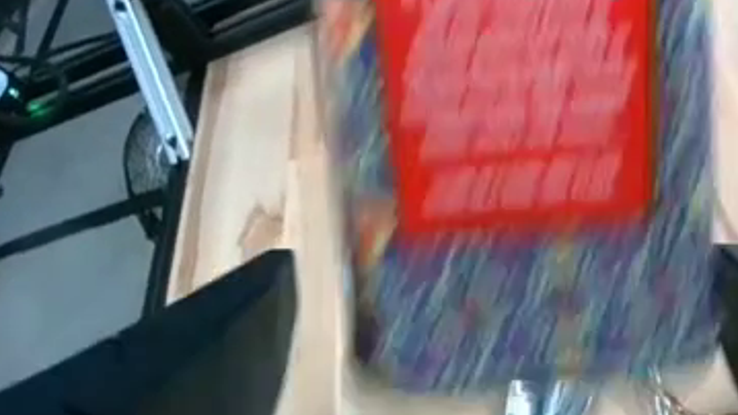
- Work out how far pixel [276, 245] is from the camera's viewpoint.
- around 0.479 metres
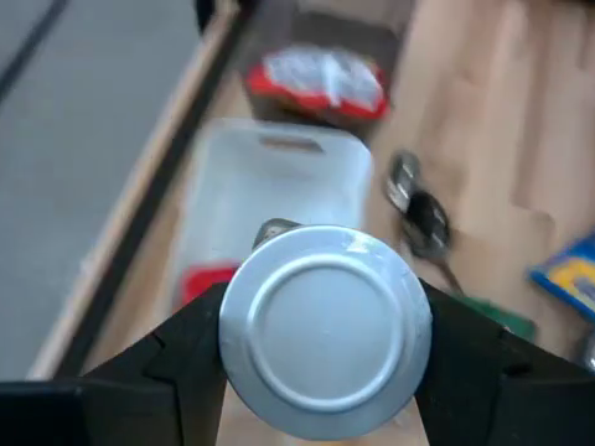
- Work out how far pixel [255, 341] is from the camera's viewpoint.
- around 0.081 metres
